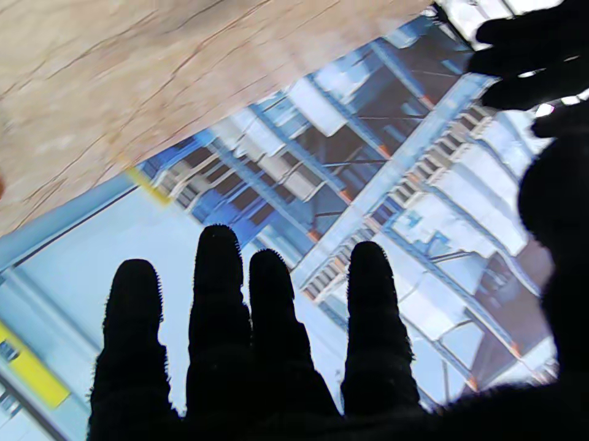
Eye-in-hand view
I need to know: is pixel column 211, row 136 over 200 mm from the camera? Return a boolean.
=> true
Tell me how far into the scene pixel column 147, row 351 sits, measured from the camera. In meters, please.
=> 0.100 m
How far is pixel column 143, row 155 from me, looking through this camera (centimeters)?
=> 40.9 cm
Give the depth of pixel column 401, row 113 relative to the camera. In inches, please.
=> 26.7 in
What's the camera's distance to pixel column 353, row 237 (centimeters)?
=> 50.3 cm
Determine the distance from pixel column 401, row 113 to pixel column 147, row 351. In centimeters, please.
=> 68.4 cm
